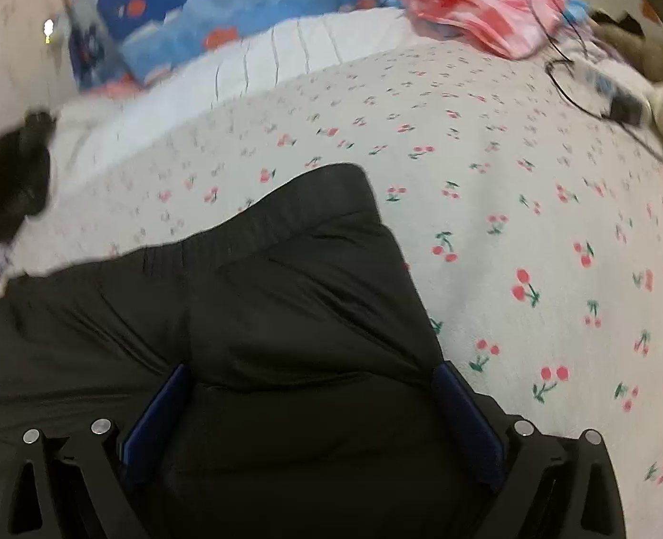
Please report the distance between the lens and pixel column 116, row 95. 52.9 centimetres, roughly.
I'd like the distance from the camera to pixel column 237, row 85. The depth is 40.9 centimetres.
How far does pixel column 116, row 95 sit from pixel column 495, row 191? It's about 89.2 centimetres.
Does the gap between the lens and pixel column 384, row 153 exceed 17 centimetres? yes
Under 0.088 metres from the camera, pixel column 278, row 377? no
